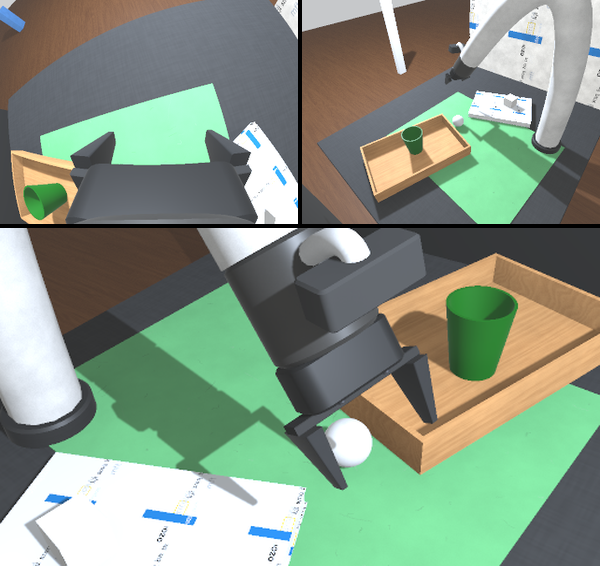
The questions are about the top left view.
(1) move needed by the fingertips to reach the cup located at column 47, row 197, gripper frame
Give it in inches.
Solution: 7.6 inches to the left, 5.7 inches down, 0.6 inches forward
